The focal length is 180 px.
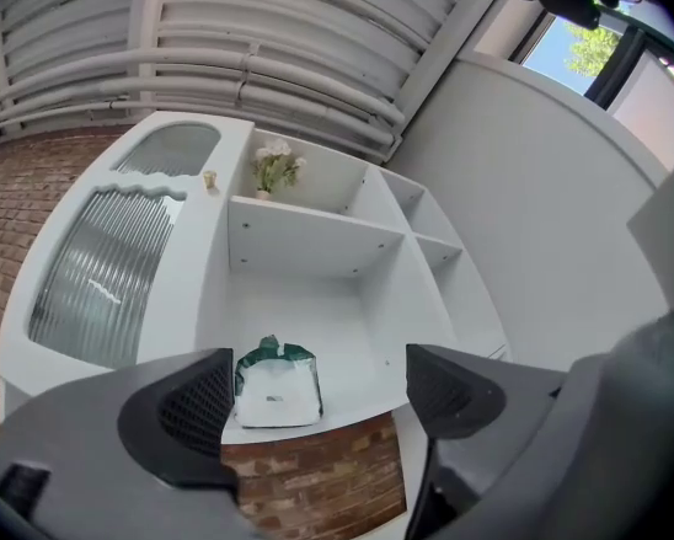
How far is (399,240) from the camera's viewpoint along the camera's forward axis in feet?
1.512

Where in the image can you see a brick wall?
(315, 485)

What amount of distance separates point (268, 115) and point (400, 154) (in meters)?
1.021

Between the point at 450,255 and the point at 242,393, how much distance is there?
0.684m

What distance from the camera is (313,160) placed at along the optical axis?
54.3 cm

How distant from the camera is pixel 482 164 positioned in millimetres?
760

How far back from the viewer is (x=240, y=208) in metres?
0.286

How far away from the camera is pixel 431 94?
97.3cm

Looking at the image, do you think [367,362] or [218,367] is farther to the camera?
[367,362]

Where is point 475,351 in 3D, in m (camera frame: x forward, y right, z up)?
(0.512, 0.447, -0.268)

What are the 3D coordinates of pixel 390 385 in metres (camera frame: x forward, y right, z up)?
(0.440, 0.140, -0.300)

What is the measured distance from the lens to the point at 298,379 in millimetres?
175

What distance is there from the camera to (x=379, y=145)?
1.162 metres

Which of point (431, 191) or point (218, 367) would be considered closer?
point (218, 367)

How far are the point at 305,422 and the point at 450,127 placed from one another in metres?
1.489

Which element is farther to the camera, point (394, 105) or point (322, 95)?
point (394, 105)

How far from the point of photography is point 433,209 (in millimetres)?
700

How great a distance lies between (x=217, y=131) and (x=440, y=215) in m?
0.798
